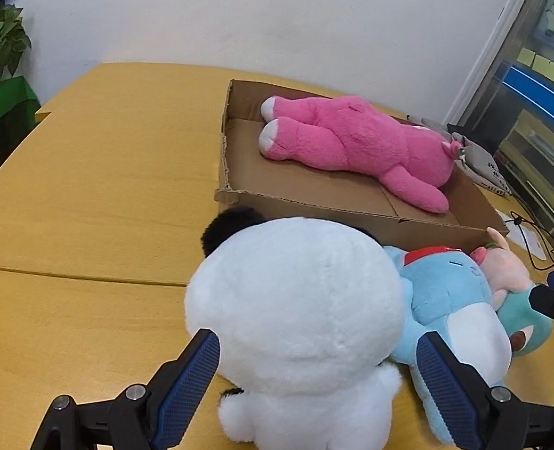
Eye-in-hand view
> distance from camera to the spot at (x=293, y=238)? Give it in centimeters. Answer in a sentence.
The spot at (x=293, y=238) is at a depth of 17.7 centimeters.
> In terms of distance from the camera, by what margin does the spot at (x=122, y=82) exceed the spot at (x=82, y=246)? Give it in centimeters. Answer in a sentence.
The additional distance from the camera to the spot at (x=122, y=82), beyond the spot at (x=82, y=246), is 33.1 centimeters.
> How far back from the lens is the spot at (x=225, y=182)? Give it in centimeters. Answer in a sentence.
The camera's distance to the spot at (x=225, y=182) comes out to 25.1 centimeters.
> At what distance from the camera does the spot at (x=491, y=49) appear? Give it in centimeters. Answer in a sentence.
Along the camera's viewing axis, the spot at (x=491, y=49) is 71.6 centimeters out.
> Answer this for the image: the spot at (x=287, y=312) closer to the camera than the spot at (x=412, y=185)? Answer yes or no.
yes
> Could you tell me how far apart the spot at (x=122, y=82) and the spot at (x=293, y=238) really are? Give it in centimeters. Answer in a sentence.
Measured point to point, the spot at (x=122, y=82) and the spot at (x=293, y=238) are 68.6 centimeters apart.
